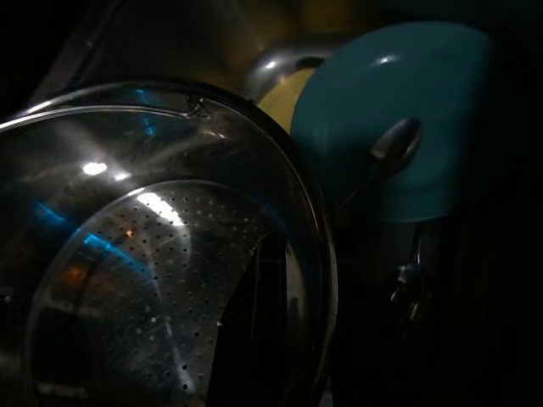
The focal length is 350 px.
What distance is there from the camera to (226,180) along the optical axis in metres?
0.156

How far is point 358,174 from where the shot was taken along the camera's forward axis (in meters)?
0.335

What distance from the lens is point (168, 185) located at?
0.171 meters

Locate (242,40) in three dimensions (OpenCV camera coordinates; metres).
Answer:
(-0.040, -0.196, 0.420)

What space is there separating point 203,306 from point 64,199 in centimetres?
8.9

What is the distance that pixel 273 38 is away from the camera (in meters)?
0.427

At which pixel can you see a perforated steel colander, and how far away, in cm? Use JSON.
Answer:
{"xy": [170, 255], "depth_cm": 15.9}

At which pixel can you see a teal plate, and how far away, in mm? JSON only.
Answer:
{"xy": [399, 111], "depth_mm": 346}

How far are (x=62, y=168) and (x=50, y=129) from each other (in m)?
0.020

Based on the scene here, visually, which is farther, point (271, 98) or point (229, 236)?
point (271, 98)

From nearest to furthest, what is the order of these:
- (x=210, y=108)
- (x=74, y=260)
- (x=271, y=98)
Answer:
(x=210, y=108)
(x=74, y=260)
(x=271, y=98)

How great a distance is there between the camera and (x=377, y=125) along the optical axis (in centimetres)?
35.1

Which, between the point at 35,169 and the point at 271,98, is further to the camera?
the point at 271,98

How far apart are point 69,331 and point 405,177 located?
0.940 feet

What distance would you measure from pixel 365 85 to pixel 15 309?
34.8cm

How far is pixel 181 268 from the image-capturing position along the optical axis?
0.506 ft

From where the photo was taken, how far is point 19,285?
0.156m

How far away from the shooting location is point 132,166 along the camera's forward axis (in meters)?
0.167

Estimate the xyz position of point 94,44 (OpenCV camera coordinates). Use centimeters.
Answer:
(-17.0, -14.7, 32.2)
